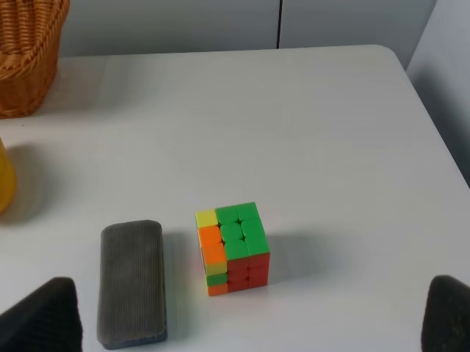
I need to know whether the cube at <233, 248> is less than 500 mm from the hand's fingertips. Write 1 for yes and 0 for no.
1
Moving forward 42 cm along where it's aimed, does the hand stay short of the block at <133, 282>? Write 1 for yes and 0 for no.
0
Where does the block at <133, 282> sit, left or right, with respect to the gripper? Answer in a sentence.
To line up with the block at <133, 282>, the gripper must shift left.
